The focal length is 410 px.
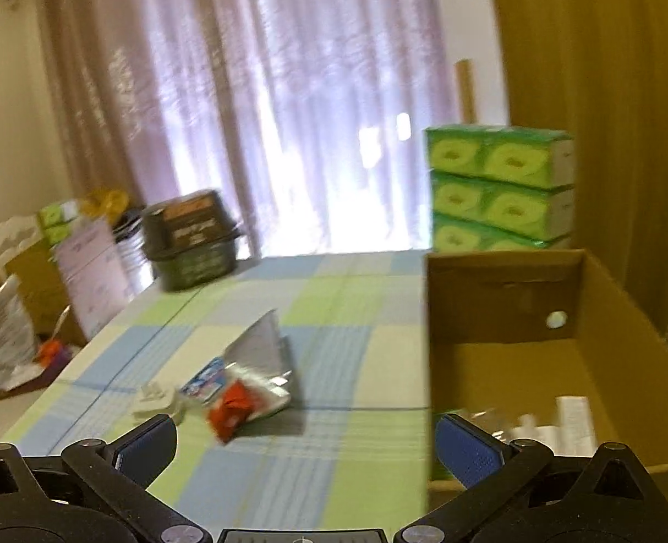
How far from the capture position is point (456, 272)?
48.1cm

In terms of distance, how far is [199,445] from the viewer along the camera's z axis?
410 millimetres

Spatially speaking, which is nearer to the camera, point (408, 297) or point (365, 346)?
point (365, 346)

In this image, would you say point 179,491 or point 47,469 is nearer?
point 47,469

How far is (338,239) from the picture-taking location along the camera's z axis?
5.879 ft

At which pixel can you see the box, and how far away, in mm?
(573, 345), 476 mm

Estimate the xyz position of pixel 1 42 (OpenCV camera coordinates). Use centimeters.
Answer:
(-161.8, -124.5, 133.2)

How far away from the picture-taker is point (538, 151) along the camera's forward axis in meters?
0.54

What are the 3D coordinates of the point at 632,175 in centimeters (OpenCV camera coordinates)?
(62.9, -22.0, 68.7)

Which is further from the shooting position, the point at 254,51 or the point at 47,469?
the point at 254,51

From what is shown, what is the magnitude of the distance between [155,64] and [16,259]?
988 mm

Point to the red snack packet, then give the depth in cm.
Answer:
(232, 411), 41.2 cm

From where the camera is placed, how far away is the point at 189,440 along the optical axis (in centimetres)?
41.8

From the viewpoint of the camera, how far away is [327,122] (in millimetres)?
1582

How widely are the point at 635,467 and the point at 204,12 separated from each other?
5.901 ft

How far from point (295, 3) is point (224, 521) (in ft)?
5.49

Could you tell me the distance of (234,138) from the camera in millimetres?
1588

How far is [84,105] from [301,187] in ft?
3.83

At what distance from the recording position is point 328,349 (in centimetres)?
55.6
